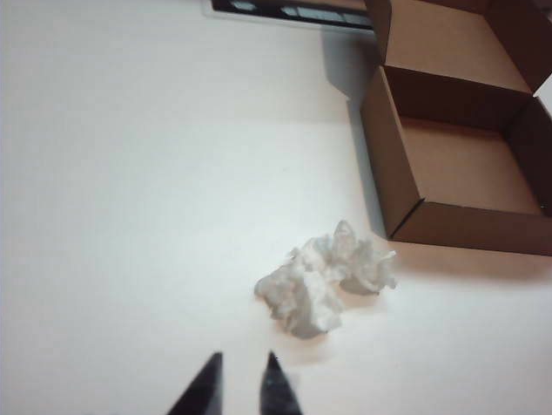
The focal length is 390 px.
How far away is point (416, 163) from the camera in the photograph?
43.9 centimetres

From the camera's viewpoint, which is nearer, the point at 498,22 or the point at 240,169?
the point at 240,169

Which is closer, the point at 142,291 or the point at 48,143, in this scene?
the point at 142,291

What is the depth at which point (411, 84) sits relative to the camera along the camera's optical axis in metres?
0.450

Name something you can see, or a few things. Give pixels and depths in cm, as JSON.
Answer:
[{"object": "box", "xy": [459, 173], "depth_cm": 44.2}]

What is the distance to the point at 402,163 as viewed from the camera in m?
0.353

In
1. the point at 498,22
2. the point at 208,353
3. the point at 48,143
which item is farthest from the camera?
the point at 498,22

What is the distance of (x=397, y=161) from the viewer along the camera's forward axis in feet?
1.189

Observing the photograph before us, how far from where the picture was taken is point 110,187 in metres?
0.337

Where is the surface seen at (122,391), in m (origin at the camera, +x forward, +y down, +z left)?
(0.251, 0.115, 0.097)

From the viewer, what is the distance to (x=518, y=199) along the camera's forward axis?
0.437 m

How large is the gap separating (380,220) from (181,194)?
0.616 ft

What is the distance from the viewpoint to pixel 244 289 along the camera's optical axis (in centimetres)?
30.8

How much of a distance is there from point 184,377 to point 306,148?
0.819 feet

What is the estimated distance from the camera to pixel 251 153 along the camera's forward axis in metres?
0.395

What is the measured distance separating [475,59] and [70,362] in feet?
1.735

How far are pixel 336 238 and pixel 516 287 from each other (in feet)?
0.626

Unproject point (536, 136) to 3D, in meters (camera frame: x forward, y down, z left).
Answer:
(0.456, -0.082, -0.303)
